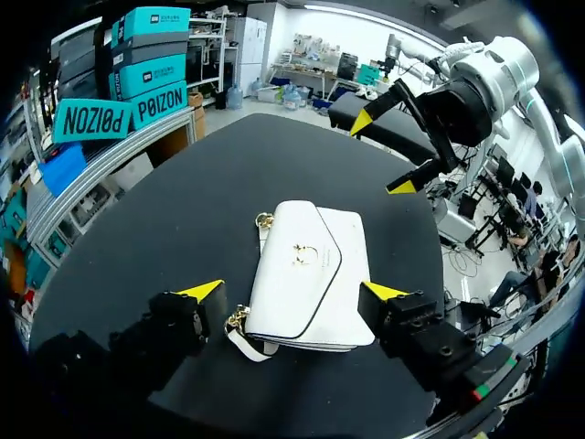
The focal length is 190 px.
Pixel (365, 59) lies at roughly 306 cm from the camera.
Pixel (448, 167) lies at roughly 19 cm from the camera.
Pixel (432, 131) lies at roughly 18 cm from the camera.
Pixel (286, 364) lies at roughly 18 cm from the camera.
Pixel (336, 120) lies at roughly 100 cm from the camera.
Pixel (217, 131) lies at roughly 57 cm from the camera.
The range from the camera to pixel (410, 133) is 100 cm.
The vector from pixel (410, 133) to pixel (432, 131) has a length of 111 cm.
